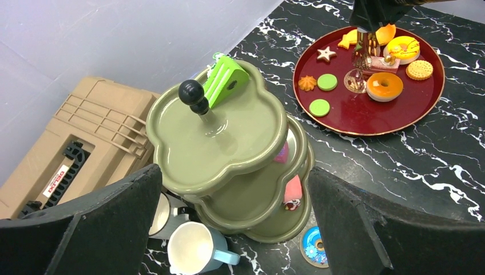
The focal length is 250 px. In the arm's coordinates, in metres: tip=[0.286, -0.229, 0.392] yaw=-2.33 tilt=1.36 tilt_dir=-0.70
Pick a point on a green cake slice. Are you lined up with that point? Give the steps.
Green cake slice: pixel (229, 77)
Where the gripper would land if lowered straight down: (289, 235)
Offset right in the image ≈ -0.035 m
Offset up in the image ≈ 0.162 m
Image right, in the arm's axes = (cos(yaw), sin(yaw)) = (cos(-2.33), sin(-2.33)) = (-0.688, -0.725)
Image up, in the arm's axes = (-sin(yaw), cos(yaw)) = (0.725, -0.688)
Move = offset right · image right + offset up · image up = -0.035 · (-0.688, -0.725) + 0.162 · (0.725, -0.688) = (0.142, -0.086) m
Goal = tip + move = (0.286, -0.229) + (0.142, -0.086) = (0.428, -0.315) m
Distance to move = √(0.142² + (-0.086)²) = 0.166 m
Lined up (within 0.02 m)? 0.166 ≥ 0.02, so no
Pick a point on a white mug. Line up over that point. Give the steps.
White mug: pixel (174, 213)
Where the gripper would land if lowered straight down: (289, 235)
Offset right in the image ≈ -0.208 m
Offset up in the image ≈ 0.039 m
Image right, in the arm's axes = (cos(yaw), sin(yaw)) = (cos(-2.33), sin(-2.33)) = (-0.688, -0.725)
Image up, in the arm's axes = (-sin(yaw), cos(yaw)) = (0.725, -0.688)
Move = offset right · image right + offset up · image up = -0.208 · (-0.688, -0.725) + 0.039 · (0.725, -0.688) = (0.171, 0.124) m
Goal = tip + move = (0.286, -0.229) + (0.171, 0.124) = (0.457, -0.105) m
Distance to move = √(0.171² + 0.124²) = 0.211 m
Lined up to begin with (within 0.02 m)? 0.211 ≥ 0.02, so no
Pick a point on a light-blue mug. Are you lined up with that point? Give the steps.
Light-blue mug: pixel (199, 253)
Where the gripper would land if lowered straight down: (289, 235)
Offset right in the image ≈ -0.141 m
Offset up in the image ≈ -0.033 m
Image right, in the arm's axes = (cos(yaw), sin(yaw)) = (cos(-2.33), sin(-2.33)) = (-0.688, -0.725)
Image up, in the arm's axes = (-sin(yaw), cos(yaw)) = (0.725, -0.688)
Move = offset right · image right + offset up · image up = -0.141 · (-0.688, -0.725) + (-0.033) · (0.725, -0.688) = (0.073, 0.125) m
Goal = tip + move = (0.286, -0.229) + (0.073, 0.125) = (0.359, -0.104) m
Distance to move = √(0.073² + 0.125²) = 0.145 m
Lined up (within 0.02 m)? 0.145 ≥ 0.02, so no
